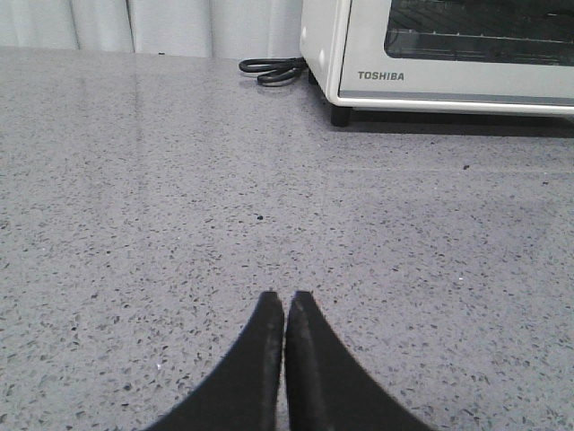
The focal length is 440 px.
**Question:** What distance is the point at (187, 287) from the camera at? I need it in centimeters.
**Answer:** The camera is 21.2cm from the point at (187, 287).

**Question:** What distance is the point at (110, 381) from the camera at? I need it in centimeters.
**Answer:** The camera is 16.7cm from the point at (110, 381).

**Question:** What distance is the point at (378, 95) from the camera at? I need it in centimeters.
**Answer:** The camera is 38.0cm from the point at (378, 95).

